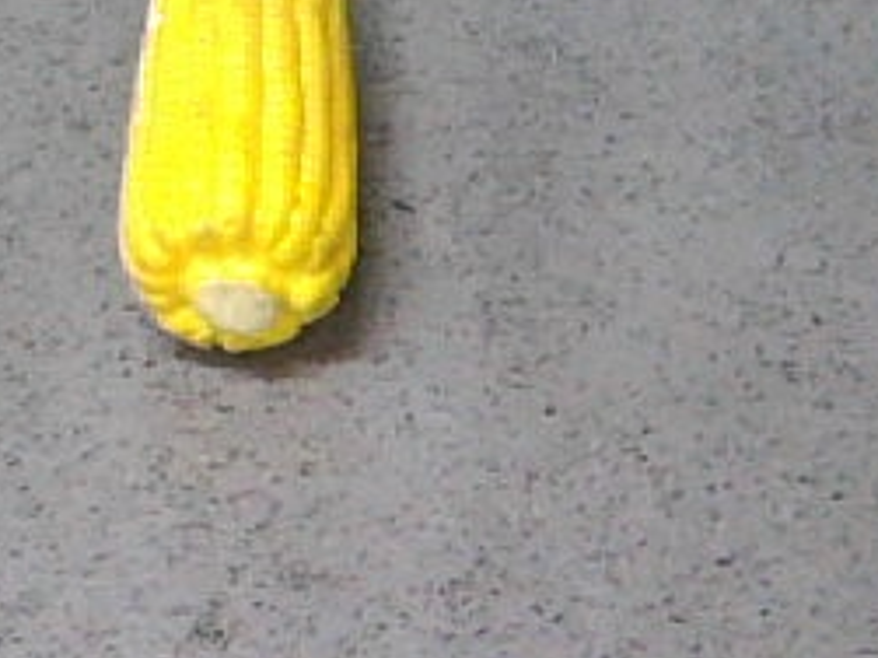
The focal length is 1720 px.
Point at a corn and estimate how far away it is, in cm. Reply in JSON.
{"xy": [236, 208], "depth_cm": 35.2}
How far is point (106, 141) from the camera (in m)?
0.435
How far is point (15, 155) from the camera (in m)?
0.431
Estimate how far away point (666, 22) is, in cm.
46.1
